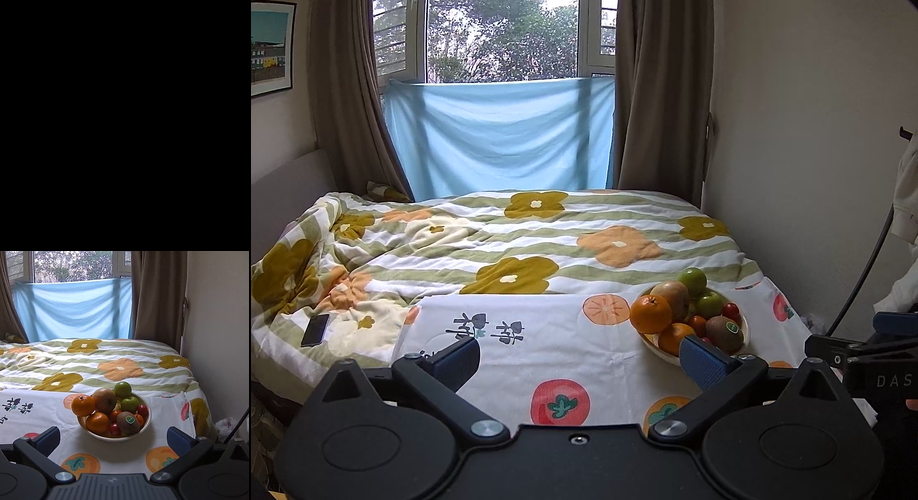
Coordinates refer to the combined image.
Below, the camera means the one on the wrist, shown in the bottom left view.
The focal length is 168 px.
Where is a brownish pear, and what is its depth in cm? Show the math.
Pixel: (105, 401)
Edges: (101, 388), (108, 415)
Size in pixels = sqrt((108 - 101)^2 + (415 - 388)^2) = 28 px
Actual size ≈ 7.5 cm
Depth = focal length * actual size / size in pixels = 168 * 7.5 / 28 = 45.0 cm
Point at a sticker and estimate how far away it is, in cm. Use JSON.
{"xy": [129, 420], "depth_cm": 38.5}
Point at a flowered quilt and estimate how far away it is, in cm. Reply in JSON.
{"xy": [87, 363], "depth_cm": 112.3}
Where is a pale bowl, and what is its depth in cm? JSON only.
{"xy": [147, 416], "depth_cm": 44.0}
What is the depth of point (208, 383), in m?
1.060
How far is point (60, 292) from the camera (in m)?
1.471
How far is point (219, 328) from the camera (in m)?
0.860
